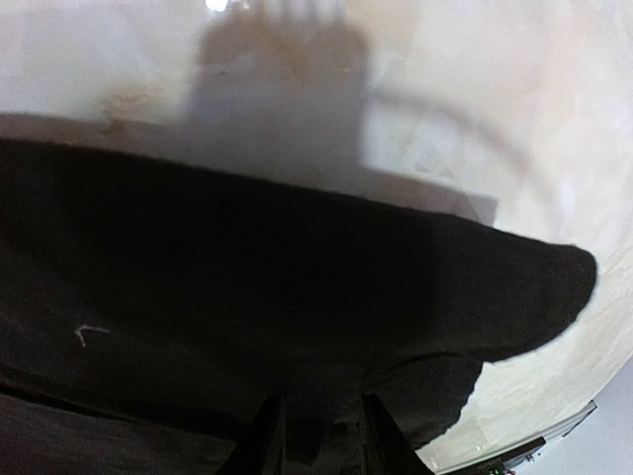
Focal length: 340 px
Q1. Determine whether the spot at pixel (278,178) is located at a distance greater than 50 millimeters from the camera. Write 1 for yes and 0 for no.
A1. 1

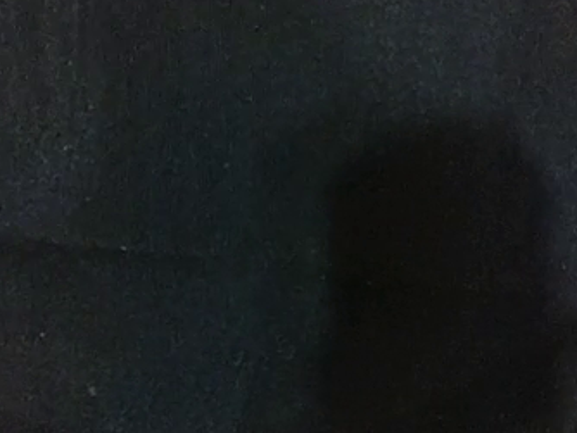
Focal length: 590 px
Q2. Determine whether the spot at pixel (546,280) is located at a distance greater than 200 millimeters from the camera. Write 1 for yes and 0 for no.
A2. 0

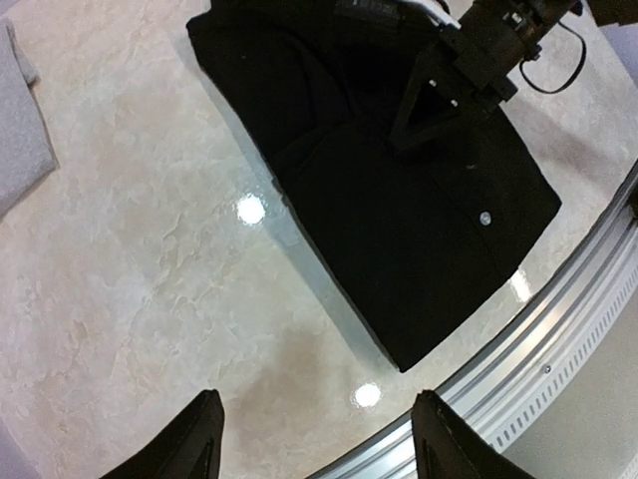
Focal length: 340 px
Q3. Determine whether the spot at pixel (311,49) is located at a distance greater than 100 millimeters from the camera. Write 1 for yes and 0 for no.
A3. 1

